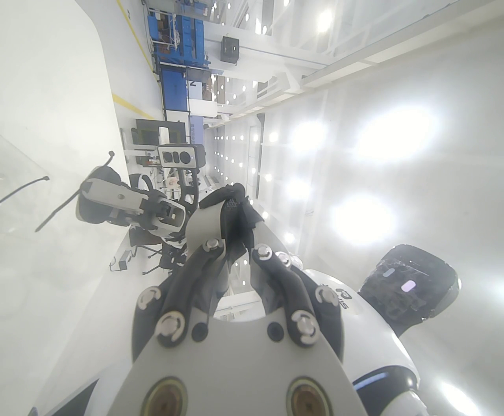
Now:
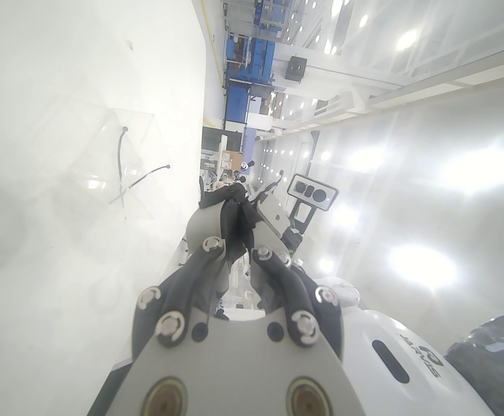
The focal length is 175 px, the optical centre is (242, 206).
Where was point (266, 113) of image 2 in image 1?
[209, 99]
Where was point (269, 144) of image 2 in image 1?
[219, 131]
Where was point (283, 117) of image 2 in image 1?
[228, 102]
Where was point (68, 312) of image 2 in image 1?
out of view
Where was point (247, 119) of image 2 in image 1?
[190, 106]
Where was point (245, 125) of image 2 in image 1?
[188, 113]
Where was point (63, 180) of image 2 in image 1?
out of view
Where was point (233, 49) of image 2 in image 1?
[157, 28]
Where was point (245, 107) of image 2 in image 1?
[184, 94]
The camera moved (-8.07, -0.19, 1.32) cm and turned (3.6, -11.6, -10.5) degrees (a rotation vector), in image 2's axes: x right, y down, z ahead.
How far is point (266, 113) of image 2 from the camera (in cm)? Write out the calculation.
Match in image 1: (209, 99)
Lens distortion: small
With the camera's turn undone = (209, 99) rotated by (-3.6, 11.6, 10.5) degrees = (263, 113)
Parallax in x = 263 - 266 = -3 px, too small to triangulate
Estimated depth: about 587.9 cm
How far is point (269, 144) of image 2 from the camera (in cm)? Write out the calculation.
Match in image 1: (219, 131)
Lens distortion: small
With the camera's turn undone = (219, 131) rotated by (-3.6, 11.6, 10.5) degrees = (267, 144)
Parallax in x = 267 - 269 = -2 px, too small to triangulate
Estimated depth: about 622.4 cm
